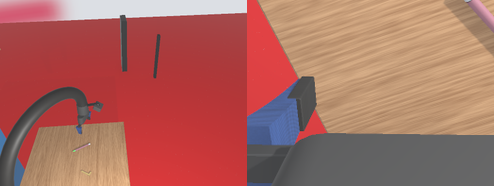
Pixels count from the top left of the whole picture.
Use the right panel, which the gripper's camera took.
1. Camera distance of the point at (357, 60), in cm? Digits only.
24.5
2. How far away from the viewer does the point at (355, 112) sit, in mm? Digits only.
273
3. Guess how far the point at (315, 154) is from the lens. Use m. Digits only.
0.095
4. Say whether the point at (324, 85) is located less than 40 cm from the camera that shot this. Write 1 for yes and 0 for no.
1
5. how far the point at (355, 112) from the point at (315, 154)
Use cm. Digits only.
17.8
